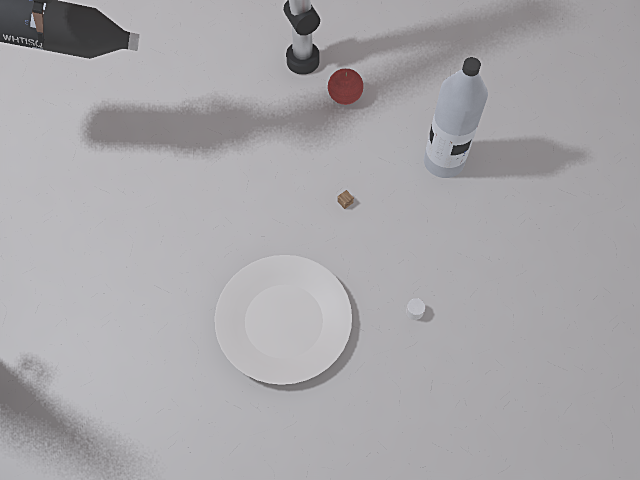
### Estimate the real-world distance between the cylinder at x=415, y=309 and pixel x=149, y=334.
0.51 m.

### What's the z-distance of the cylinder at x=415, y=309 from the camera?
1.35 m.

### In terms of distance to the camera, which is greater: pixel x=381, y=57 or pixel x=342, y=343?
Pixel x=381, y=57.

### From where this photo was taken, how far away is the bottle at x=64, y=29?
1.21 m.

### Estimate how far from the lens pixel x=149, y=334 is.
1.36 m.

### The plate at x=283, y=319 to the bottle at x=64, y=29, how far?
0.64 m.

### How far is pixel x=342, y=343 away from pixel x=381, y=57?
0.71 m.

### Checking: how far is pixel x=624, y=358 from my camera right now?
1.34 m.

